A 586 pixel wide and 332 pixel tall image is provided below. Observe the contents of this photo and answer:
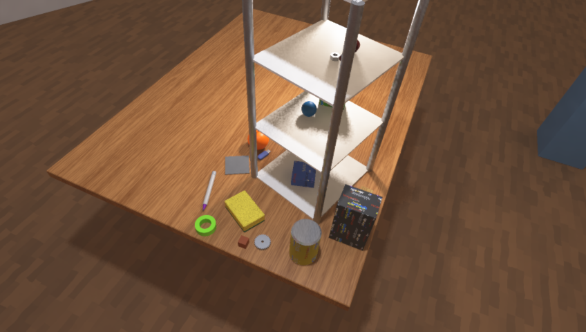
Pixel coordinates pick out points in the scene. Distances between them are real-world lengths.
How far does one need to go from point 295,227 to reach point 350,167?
365 mm

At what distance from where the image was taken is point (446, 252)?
1710 millimetres

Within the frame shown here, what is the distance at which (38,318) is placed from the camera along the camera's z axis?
1412 mm

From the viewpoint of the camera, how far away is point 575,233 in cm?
182.7

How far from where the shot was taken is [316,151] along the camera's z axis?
2.928 ft

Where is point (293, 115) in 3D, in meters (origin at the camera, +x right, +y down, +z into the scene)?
(0.001, -0.139, 0.980)

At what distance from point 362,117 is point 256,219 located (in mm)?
408

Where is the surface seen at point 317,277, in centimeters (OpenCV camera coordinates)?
(6.2, 27.9, 89.1)

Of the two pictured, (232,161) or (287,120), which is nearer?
(287,120)

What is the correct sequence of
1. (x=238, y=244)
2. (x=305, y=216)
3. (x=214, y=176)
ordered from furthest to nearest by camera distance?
(x=214, y=176) → (x=305, y=216) → (x=238, y=244)

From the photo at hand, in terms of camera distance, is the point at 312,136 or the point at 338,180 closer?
the point at 312,136

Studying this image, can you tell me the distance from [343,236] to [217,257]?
878 millimetres

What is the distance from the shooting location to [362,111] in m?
1.011

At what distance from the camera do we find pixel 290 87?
1.415m

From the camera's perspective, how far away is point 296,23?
5.811 feet

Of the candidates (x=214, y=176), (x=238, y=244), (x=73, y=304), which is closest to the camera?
(x=238, y=244)

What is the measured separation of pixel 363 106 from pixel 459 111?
1416mm

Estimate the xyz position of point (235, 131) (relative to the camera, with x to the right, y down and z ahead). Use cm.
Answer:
(-20.1, -12.1, 122.9)

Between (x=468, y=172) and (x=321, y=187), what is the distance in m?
1.537

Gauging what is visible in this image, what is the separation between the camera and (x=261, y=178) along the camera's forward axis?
1.089 meters

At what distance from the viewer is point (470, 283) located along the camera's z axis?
1.611 metres

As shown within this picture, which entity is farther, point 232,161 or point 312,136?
point 232,161

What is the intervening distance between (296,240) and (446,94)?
2180 mm
